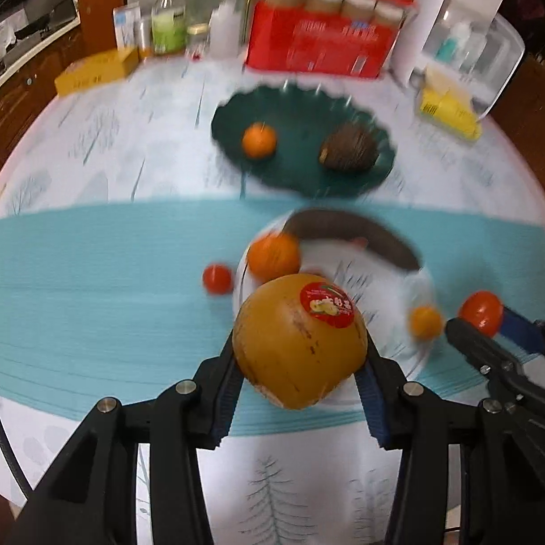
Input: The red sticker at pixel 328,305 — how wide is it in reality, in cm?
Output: 2.0
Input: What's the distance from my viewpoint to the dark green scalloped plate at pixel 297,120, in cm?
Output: 35.1
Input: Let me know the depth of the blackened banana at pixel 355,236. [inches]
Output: 10.1
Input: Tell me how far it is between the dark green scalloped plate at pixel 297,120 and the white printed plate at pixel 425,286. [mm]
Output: 276
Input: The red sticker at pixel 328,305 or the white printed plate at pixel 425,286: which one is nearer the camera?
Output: red sticker
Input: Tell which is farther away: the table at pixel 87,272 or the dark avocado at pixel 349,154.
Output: dark avocado
